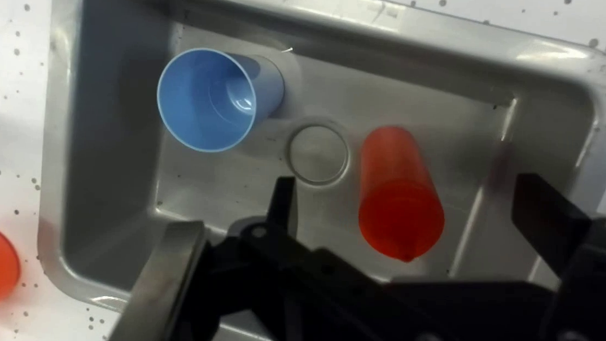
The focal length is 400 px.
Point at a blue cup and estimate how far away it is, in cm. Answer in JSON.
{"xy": [218, 100], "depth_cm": 22.3}
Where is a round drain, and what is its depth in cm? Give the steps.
Location: (319, 154)
Edge pixels: (287, 154), (349, 154)
Apparent span = 349 - 287 = 62 px
True span ≈ 3.9 cm
Depth = focal length · true span / apparent span = 400 · 3.9 / 62 = 25.2 cm
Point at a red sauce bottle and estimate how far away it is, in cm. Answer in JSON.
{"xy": [399, 193], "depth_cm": 14.7}
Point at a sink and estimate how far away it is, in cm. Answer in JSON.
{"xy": [344, 5], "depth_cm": 16.5}
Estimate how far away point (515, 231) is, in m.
0.184
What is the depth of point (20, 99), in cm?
20.2
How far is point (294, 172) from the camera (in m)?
0.250
